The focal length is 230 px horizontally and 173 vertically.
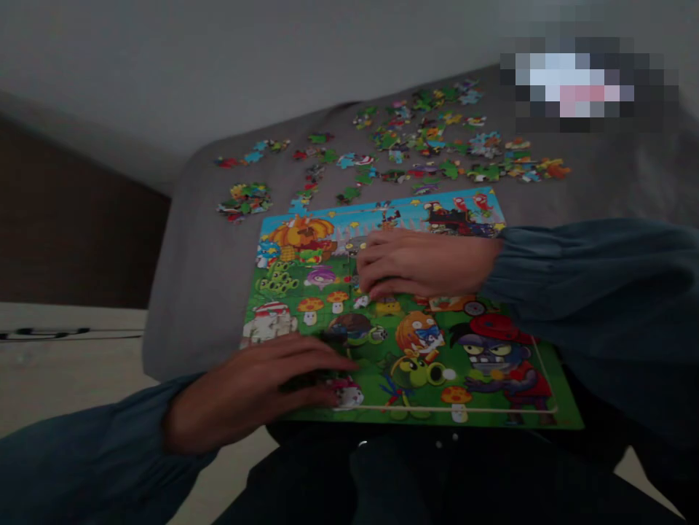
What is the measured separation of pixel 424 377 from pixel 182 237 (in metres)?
0.40

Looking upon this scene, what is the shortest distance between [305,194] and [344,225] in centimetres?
9.6

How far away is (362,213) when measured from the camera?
29.8 cm

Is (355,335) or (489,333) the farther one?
(355,335)

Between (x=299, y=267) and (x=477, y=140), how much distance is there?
1.021 ft

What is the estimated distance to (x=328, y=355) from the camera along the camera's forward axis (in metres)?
0.20

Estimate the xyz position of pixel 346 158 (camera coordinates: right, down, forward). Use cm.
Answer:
(-0.4, -20.2, 34.5)

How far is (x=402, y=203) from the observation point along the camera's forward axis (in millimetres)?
286

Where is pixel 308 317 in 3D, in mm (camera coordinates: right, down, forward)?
(-43, 78, 256)

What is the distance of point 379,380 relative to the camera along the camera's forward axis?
208 millimetres

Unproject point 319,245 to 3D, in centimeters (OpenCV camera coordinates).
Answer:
(-3.6, -2.9, 29.6)

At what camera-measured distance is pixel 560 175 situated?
0.24 m

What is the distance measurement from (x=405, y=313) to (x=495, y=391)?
108mm

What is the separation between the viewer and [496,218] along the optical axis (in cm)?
23.9

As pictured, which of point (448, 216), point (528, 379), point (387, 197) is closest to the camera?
point (528, 379)

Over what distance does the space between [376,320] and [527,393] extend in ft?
0.47

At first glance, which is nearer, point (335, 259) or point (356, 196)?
point (335, 259)

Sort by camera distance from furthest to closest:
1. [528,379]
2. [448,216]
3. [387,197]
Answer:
1. [387,197]
2. [448,216]
3. [528,379]

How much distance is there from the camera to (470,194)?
262 millimetres

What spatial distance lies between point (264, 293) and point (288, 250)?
7.5cm

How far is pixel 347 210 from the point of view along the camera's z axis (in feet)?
1.01

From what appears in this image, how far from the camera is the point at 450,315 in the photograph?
0.21 metres

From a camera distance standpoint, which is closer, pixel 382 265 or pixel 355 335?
pixel 382 265
